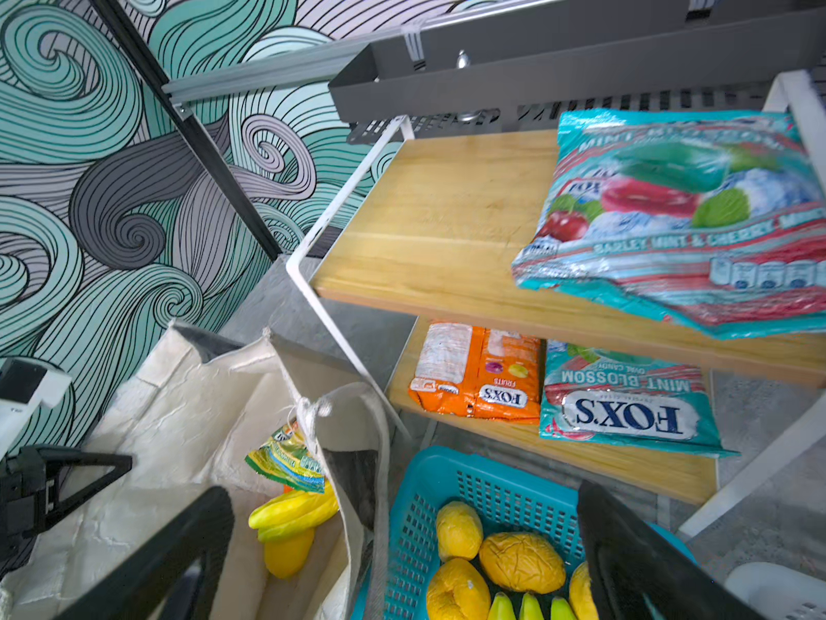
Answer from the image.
Moving straight along its axis, the tool tip reaches the level of the teal basket at <519, 502> after 17.6 cm.
